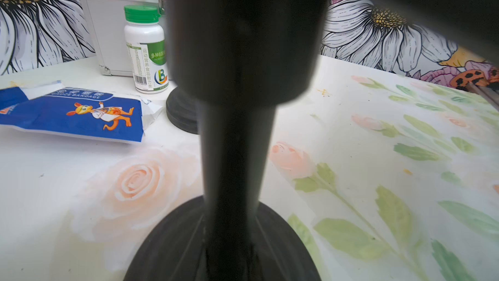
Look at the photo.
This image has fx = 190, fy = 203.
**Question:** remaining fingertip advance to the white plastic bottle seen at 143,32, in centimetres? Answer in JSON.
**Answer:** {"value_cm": 20.3}

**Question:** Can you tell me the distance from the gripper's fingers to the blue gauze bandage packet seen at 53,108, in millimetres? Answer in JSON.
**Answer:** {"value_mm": 200}

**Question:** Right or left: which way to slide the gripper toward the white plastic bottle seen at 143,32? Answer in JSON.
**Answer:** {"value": "left"}

